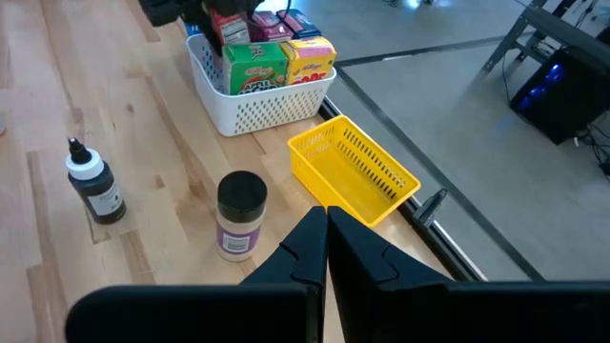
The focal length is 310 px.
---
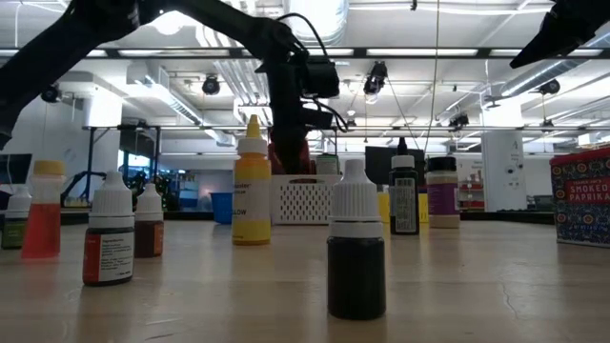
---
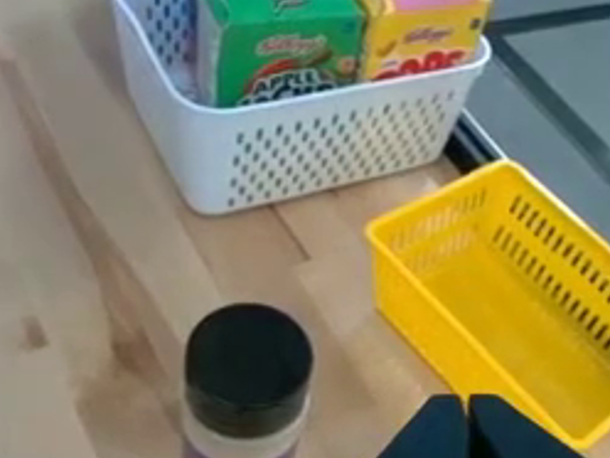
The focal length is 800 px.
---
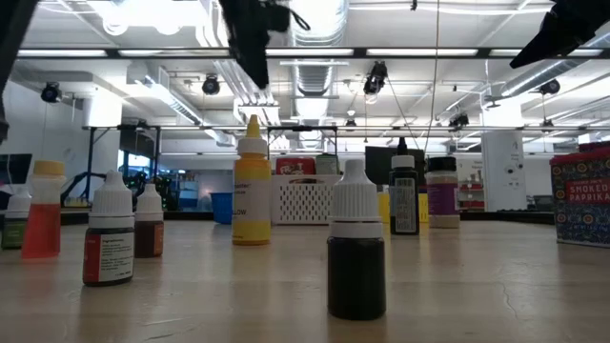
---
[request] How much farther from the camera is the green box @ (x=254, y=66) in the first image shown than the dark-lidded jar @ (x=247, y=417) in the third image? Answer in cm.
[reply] 10.8cm.
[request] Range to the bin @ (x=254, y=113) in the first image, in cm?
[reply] 43.1cm.
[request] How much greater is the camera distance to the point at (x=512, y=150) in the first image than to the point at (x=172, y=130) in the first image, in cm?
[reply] 156.4cm.
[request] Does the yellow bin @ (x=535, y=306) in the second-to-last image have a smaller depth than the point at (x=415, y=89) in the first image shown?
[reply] Yes.
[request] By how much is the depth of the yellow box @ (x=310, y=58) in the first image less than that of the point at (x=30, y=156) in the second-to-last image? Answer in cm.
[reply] 7.6cm.
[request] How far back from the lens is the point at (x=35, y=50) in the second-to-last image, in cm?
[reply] 55.2cm.
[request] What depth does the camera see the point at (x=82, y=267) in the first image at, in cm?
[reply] 31.2cm.
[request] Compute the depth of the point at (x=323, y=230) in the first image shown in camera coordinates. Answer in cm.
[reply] 8.5cm.
